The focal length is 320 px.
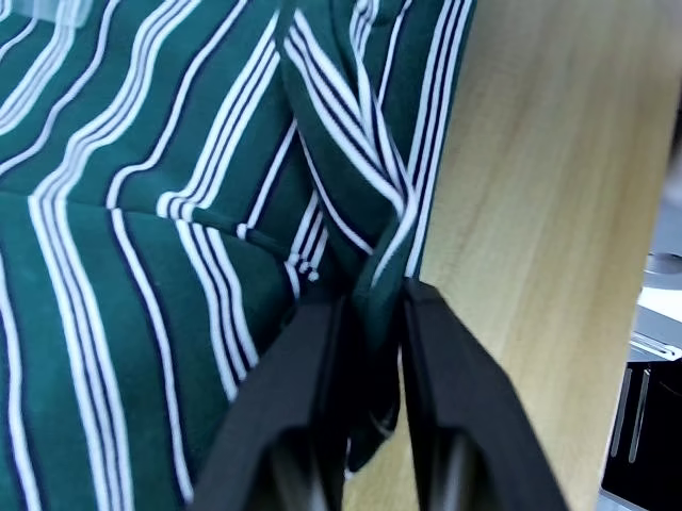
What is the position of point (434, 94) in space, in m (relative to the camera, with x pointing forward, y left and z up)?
(0.117, -0.031, 0.065)

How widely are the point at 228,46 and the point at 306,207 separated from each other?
2.68 inches

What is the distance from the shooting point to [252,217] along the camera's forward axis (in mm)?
101

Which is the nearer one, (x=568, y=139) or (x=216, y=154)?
(x=216, y=154)

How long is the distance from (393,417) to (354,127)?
0.261ft

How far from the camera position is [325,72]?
0.10 metres

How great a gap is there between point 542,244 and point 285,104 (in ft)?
0.39

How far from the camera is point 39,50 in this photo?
0.11 m

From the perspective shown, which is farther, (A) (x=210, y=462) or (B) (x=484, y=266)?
(B) (x=484, y=266)

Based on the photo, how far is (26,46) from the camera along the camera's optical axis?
11.1 centimetres

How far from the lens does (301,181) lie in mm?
103

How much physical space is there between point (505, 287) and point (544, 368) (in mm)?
36

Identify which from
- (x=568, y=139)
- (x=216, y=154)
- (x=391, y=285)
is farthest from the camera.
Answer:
(x=568, y=139)

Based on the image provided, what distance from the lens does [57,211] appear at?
0.10 metres

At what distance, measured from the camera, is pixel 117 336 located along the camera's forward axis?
0.295ft

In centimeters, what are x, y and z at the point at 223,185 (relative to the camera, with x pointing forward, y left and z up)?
(10.4, 4.0, 2.8)

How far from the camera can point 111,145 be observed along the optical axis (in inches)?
4.15

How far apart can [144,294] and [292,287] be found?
0.137 ft

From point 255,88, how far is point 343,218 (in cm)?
5.9

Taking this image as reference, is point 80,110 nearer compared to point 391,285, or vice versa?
point 391,285

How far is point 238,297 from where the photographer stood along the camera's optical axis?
0.09 m

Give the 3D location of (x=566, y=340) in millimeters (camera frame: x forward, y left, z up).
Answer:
(135, -91, -28)

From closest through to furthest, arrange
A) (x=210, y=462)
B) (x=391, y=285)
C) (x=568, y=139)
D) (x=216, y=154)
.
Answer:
(x=210, y=462) < (x=391, y=285) < (x=216, y=154) < (x=568, y=139)
